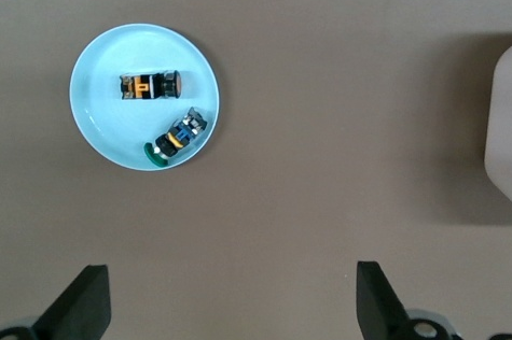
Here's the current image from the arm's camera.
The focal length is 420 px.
**Question:** With y measured upward from the image's bottom edge, is the y of the green cap at <175, 140> less than the y of the orange switch?
**Answer:** Yes.

**Question:** Ignoring the half of the frame that the orange switch is missing from, which half remains to look at, left or right?
**Answer:** Left.

